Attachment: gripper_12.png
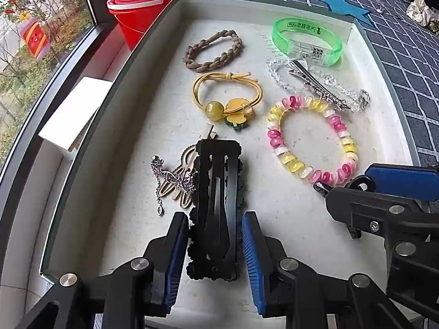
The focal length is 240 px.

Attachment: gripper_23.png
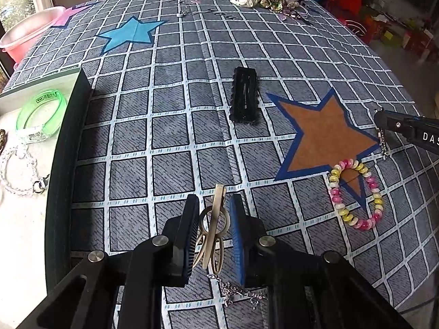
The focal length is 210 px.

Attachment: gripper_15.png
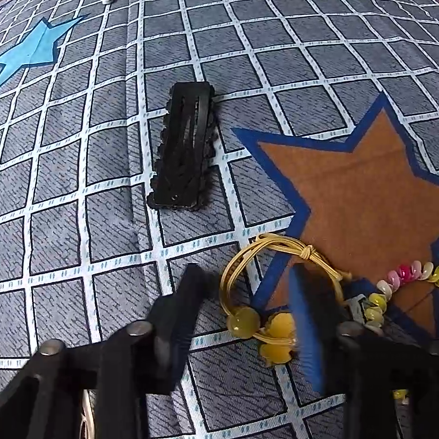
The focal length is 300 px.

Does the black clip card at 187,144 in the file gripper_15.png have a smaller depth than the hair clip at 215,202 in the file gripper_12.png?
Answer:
no
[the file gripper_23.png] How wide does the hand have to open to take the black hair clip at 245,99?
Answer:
3.1 cm
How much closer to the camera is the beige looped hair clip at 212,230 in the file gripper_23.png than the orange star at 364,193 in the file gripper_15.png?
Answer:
2.7 cm
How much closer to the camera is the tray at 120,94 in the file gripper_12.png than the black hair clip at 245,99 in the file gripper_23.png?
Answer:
6.4 cm
